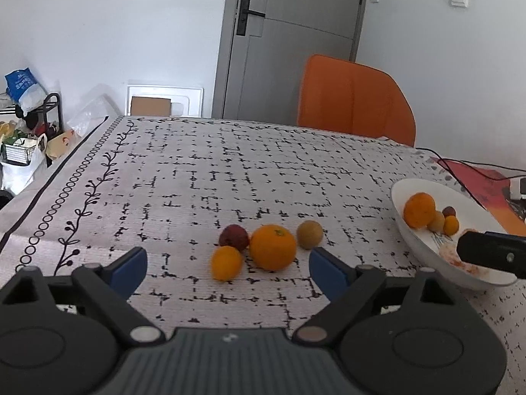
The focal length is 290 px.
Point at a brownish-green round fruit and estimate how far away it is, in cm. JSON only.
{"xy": [310, 234], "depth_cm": 24.3}
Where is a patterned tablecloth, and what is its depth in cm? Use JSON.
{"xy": [194, 172], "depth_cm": 33.9}
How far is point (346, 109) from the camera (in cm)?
81.5
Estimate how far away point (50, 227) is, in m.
0.220
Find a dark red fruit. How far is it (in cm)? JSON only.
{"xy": [233, 236], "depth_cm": 22.7}
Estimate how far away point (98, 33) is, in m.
1.400
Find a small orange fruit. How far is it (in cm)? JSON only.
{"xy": [227, 263], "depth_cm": 20.1}
